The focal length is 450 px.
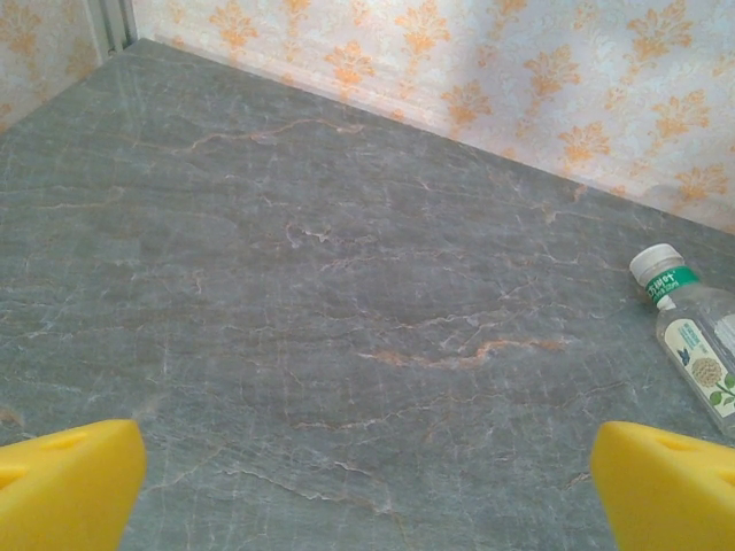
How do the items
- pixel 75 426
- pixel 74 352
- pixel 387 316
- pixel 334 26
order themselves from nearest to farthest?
1. pixel 75 426
2. pixel 74 352
3. pixel 387 316
4. pixel 334 26

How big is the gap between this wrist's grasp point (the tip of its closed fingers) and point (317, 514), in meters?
0.195

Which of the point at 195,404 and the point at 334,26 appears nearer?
the point at 195,404

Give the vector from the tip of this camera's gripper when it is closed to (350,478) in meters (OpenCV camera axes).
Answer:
(-0.008, 0.088, 0.180)

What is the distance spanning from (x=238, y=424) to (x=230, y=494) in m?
0.041

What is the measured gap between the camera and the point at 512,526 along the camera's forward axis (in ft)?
0.902

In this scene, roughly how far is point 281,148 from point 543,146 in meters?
0.304

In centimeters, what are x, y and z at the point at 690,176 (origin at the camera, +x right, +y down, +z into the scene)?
(37.5, -11.4, 51.0)

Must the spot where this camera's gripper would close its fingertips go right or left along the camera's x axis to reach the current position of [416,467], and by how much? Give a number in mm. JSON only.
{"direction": "right", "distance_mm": 33}

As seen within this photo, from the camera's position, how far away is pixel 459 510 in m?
0.274

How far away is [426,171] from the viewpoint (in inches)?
18.94

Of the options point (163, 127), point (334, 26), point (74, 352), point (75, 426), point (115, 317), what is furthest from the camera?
point (334, 26)

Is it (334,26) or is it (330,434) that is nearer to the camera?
(330,434)

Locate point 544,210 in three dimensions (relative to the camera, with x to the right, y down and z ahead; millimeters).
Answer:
(195, -70, 481)

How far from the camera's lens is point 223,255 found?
14.08 inches

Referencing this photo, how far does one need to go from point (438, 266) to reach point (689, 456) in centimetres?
32.6

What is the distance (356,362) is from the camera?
0.324 m

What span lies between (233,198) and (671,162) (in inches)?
18.82

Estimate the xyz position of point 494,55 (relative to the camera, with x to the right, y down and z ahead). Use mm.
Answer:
(139, -233, 472)

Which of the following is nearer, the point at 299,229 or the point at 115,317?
the point at 115,317

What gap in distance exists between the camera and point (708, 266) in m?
0.479

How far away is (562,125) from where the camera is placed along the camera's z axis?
0.506m

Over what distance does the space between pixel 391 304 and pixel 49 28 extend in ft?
1.516

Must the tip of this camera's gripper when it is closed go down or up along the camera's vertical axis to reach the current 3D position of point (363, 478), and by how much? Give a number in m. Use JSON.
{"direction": "down", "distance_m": 0.089}

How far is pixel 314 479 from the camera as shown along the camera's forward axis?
26.9 centimetres

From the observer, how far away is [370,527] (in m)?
0.259

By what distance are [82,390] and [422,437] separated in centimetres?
21.5
